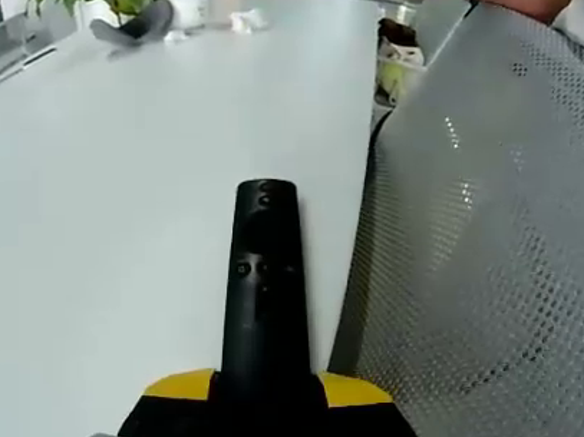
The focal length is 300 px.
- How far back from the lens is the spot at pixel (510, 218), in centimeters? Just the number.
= 11.4
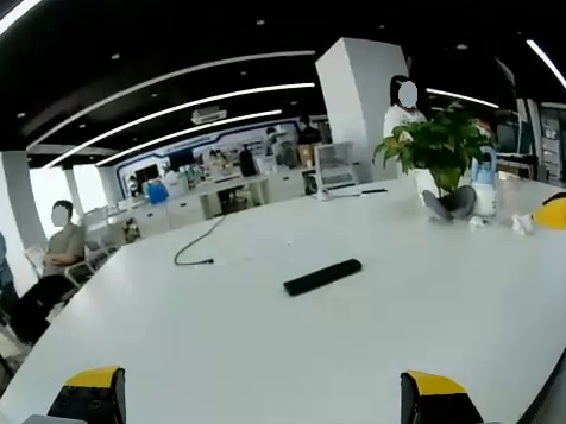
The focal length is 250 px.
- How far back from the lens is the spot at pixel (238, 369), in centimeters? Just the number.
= 25.9
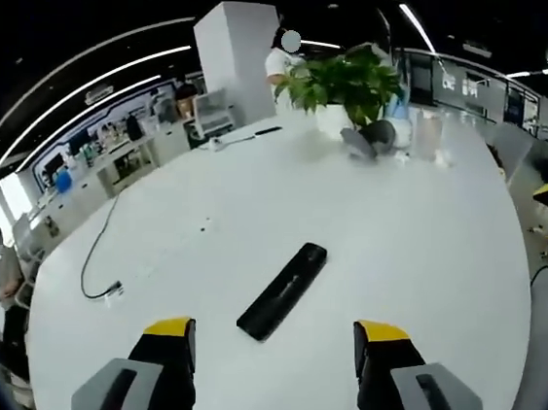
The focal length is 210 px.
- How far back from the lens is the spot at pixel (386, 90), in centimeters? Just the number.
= 43.8
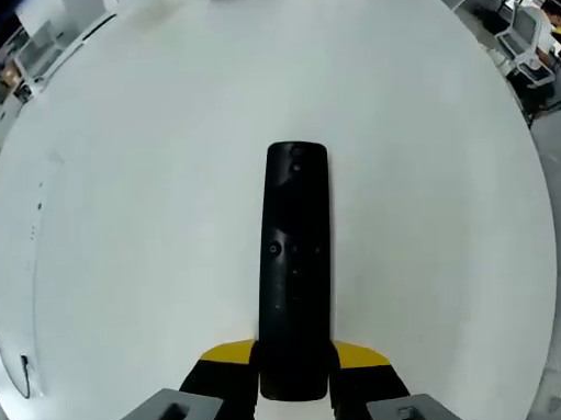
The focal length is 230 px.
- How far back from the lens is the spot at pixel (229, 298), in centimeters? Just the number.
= 12.6
